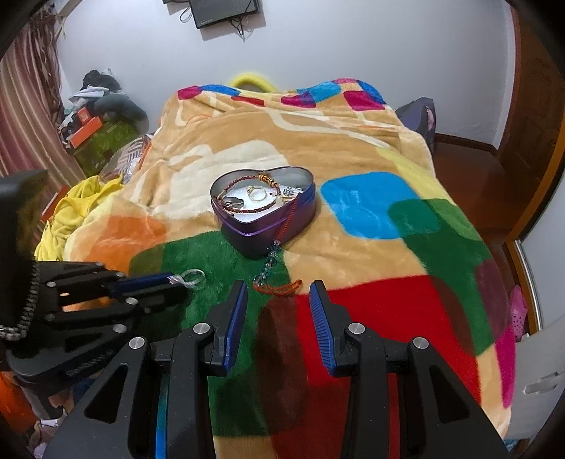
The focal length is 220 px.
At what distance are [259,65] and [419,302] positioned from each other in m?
1.461

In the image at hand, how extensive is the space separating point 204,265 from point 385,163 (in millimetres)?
235

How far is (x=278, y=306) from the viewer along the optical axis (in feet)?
0.470

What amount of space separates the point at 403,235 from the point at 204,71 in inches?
60.80

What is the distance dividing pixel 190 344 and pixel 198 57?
1.596m

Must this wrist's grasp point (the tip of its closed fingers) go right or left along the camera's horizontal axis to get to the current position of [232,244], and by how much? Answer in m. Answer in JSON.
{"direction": "left", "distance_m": 0.039}

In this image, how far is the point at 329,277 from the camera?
0.487 ft

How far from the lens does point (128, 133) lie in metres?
1.340

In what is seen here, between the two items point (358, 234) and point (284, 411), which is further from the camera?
point (358, 234)

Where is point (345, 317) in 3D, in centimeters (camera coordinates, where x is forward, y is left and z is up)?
(8.6, -3.0, -3.6)

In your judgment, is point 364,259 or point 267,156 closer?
point 364,259

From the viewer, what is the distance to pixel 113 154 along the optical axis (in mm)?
1033

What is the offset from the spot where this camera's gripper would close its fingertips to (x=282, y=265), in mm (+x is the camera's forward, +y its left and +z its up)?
(36, -4, 13)

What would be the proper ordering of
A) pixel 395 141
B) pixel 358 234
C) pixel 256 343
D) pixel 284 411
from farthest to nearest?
pixel 395 141 > pixel 358 234 > pixel 256 343 > pixel 284 411

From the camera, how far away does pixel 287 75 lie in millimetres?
1105

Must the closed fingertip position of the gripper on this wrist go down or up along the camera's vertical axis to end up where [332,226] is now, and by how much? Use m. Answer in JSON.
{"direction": "up", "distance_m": 0.043}

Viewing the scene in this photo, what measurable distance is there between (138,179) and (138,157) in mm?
476

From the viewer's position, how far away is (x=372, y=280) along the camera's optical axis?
13.9 centimetres

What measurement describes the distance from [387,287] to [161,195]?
293mm

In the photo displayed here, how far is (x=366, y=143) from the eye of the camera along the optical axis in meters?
0.284

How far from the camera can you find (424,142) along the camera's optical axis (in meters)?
0.372

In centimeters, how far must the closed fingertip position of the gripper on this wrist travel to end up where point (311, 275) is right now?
3.5

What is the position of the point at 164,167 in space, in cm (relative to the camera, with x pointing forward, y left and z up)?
(31.9, 18.4, 11.0)

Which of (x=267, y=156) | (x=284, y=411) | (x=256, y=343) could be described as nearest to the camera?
(x=284, y=411)

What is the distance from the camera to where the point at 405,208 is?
18.7 cm

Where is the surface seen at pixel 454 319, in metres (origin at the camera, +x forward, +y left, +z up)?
(0.107, -0.127, -0.060)
